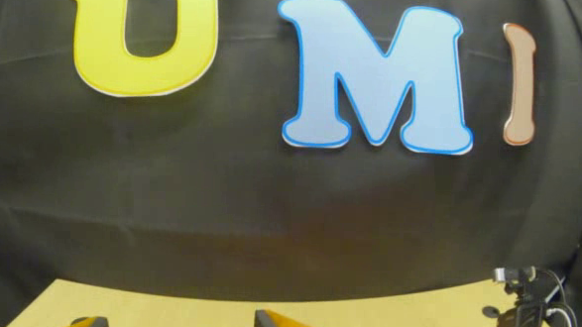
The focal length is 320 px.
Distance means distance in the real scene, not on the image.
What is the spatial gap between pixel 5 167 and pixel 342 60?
0.801 metres

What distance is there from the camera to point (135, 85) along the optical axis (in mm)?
557

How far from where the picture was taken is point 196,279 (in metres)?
0.605

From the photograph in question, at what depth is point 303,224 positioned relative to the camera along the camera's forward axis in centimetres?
62.6

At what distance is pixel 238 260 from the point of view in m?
0.612

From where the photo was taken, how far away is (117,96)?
1.802 ft

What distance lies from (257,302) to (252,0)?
2.412ft

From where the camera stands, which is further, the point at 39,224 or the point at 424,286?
the point at 424,286

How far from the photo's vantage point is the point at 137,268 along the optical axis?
1.895 ft

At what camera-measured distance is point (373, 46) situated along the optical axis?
621 mm

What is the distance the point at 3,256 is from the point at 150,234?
44.2 cm

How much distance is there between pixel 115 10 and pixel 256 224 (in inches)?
23.82

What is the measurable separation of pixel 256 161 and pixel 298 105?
147 millimetres

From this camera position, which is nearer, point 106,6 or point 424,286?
point 106,6

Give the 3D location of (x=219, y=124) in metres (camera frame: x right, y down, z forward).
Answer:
(-0.133, -0.085, 0.587)

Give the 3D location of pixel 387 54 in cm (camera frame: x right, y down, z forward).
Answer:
(22.2, -25.4, 62.6)

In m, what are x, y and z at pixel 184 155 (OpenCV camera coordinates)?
(-0.200, -0.019, 0.576)

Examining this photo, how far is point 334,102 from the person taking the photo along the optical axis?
2.004 ft

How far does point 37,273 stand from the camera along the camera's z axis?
1.775 feet

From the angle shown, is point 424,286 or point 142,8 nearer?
point 142,8

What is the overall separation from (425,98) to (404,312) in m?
0.527
